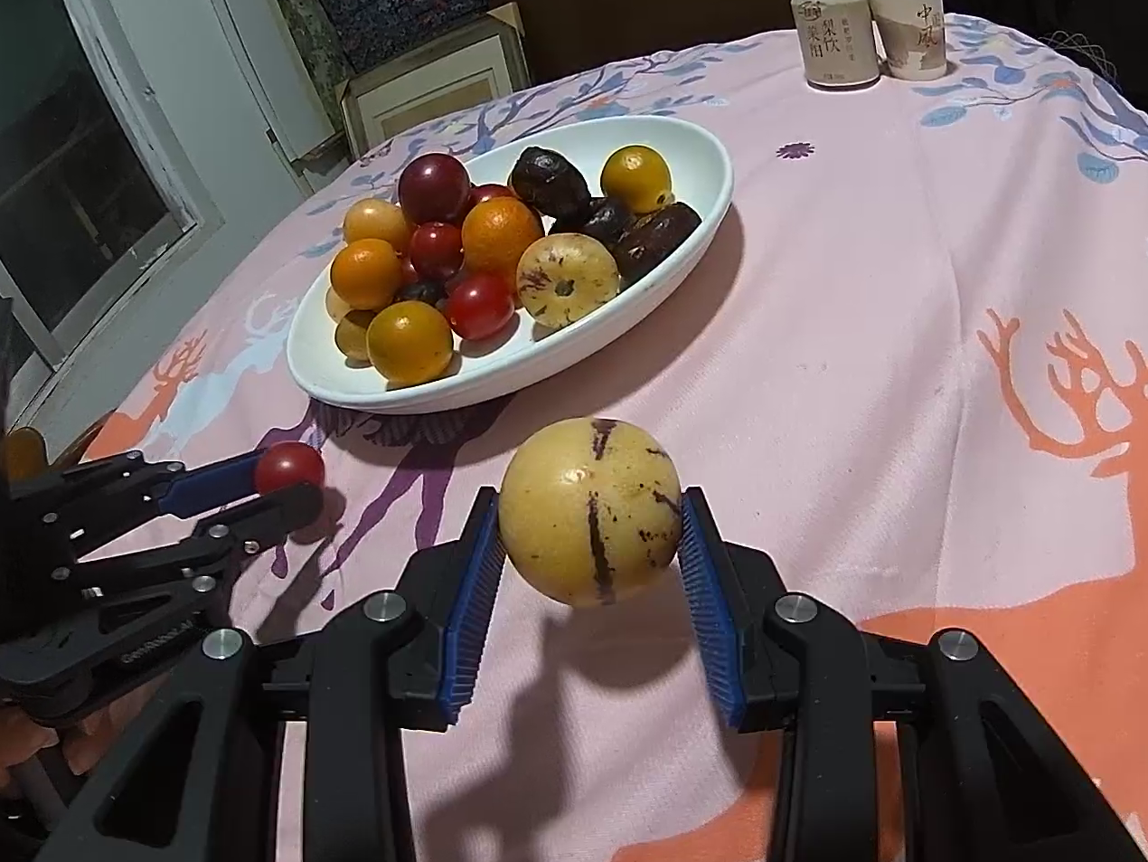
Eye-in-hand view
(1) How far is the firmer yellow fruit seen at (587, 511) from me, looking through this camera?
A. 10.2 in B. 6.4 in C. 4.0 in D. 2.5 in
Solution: C.
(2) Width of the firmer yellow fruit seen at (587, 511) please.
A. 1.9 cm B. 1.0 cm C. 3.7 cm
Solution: C.
